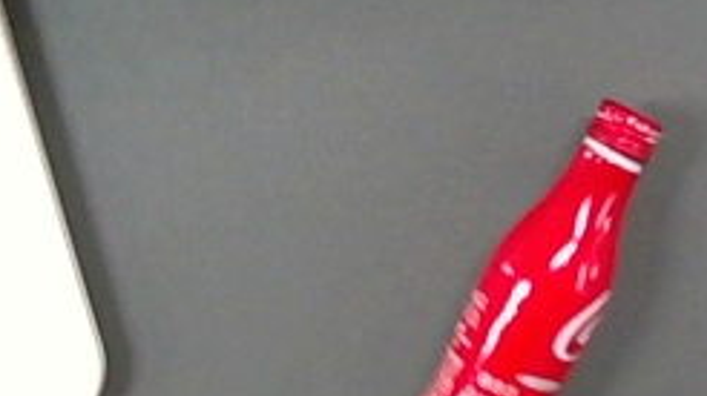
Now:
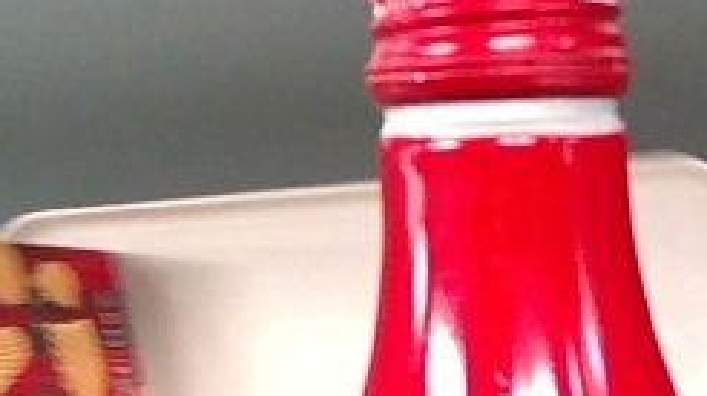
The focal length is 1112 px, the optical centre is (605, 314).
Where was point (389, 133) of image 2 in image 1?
out of view
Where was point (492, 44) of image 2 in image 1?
out of view
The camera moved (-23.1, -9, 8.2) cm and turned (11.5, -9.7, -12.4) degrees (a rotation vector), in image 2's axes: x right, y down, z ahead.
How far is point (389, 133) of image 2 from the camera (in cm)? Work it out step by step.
Match in image 1: out of view, so can't triangulate
Depth by eye ≈ 11.9 cm
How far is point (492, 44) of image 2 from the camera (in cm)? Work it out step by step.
Match in image 1: out of view, so can't triangulate
Depth by eye ≈ 11.0 cm
